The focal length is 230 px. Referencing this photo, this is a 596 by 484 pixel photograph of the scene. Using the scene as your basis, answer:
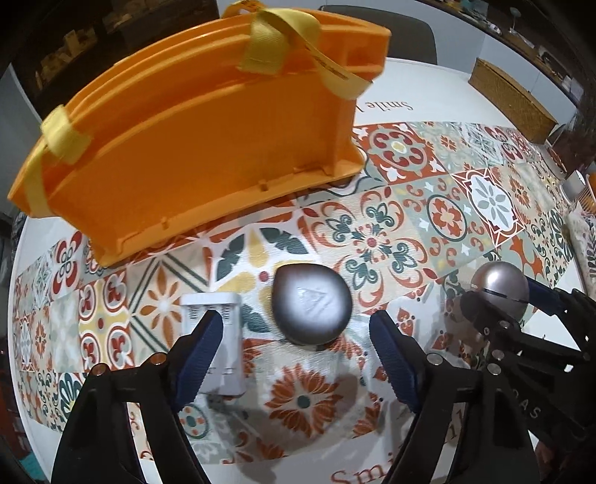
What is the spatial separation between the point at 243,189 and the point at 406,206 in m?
0.152

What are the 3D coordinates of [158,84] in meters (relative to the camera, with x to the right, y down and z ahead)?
(-0.068, -0.083, 0.075)

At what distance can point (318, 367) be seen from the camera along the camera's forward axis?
0.148 m

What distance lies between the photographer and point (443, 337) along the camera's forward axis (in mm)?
148

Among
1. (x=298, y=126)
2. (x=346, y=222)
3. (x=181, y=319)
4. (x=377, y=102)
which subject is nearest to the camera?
(x=298, y=126)

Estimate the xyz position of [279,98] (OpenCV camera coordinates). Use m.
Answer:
(-0.009, -0.092, 0.114)

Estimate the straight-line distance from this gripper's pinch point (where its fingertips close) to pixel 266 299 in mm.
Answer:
45

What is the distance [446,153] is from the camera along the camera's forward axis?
0.748 ft

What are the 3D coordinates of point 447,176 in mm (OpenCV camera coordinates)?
(175, -89, 212)

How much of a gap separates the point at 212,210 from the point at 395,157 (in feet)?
0.651

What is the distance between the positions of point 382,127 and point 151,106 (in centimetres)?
26.0

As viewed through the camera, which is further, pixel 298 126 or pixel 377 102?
pixel 377 102

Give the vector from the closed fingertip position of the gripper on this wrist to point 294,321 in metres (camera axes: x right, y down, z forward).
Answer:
(-0.001, 0.007, 0.007)

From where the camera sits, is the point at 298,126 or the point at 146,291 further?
the point at 146,291

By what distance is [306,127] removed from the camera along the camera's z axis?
0.147m

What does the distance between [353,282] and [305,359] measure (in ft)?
0.224

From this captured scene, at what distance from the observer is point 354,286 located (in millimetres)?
170

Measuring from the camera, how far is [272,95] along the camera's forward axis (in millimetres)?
109

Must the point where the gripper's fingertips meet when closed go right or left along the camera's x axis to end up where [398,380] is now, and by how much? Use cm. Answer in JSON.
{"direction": "right", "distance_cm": 4.1}

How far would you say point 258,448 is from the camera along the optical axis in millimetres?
123

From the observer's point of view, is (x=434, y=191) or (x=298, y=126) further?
(x=434, y=191)

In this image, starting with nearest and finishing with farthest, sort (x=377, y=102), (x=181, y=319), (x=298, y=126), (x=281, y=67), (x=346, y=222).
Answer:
(x=281, y=67), (x=298, y=126), (x=181, y=319), (x=346, y=222), (x=377, y=102)

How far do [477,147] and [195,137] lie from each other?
14.51 inches

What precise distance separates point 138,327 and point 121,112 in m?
0.171

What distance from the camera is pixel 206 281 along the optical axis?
17.7cm

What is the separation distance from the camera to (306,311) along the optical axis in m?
0.138

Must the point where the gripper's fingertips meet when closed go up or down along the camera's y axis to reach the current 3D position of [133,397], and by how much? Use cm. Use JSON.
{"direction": "down", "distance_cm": 1.9}
